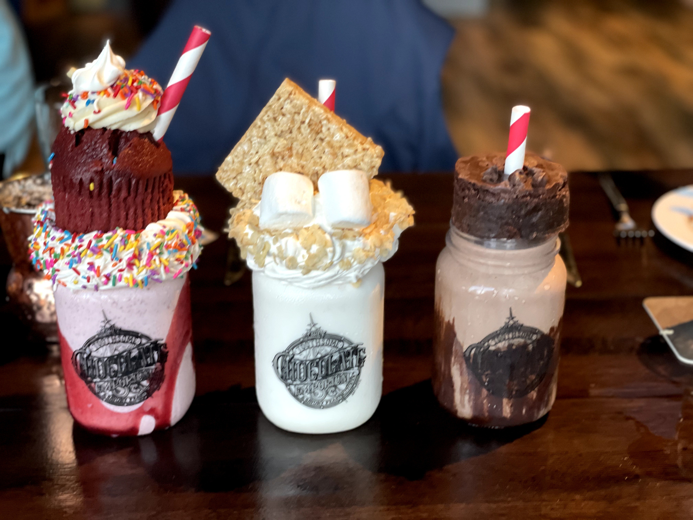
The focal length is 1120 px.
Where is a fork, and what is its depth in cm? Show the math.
Location: (625, 217)
Endpoints: (601, 173), (639, 245)
Span in pixels = sqrt((639 - 601)**2 + (245 - 173)**2) = 81 px
Physical span ~ 7.4 cm
Depth = focal length * physical span / span in pixels = 1120 * 7.4 / 81 = 102.3 cm
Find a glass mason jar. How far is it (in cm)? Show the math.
Location: (498, 328)
Endpoints: (494, 426), (501, 239)
Span in pixels = sqrt((501 - 494)**2 + (426 - 239)**2) = 187 px
Physical span ~ 12.3 cm
Depth = focal length * physical span / span in pixels = 1120 * 12.3 / 187 = 73.7 cm
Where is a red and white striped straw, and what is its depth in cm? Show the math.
Location: (179, 80)
Endpoints: (154, 139), (201, 28)
Span in pixels = sqrt((201 - 154)**2 + (139 - 28)**2) = 121 px
Physical span ~ 7.6 cm
Depth = focal length * physical span / span in pixels = 1120 * 7.6 / 121 = 70.3 cm
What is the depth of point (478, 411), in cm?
76.1
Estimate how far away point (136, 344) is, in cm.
72.9
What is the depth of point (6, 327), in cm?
87.8
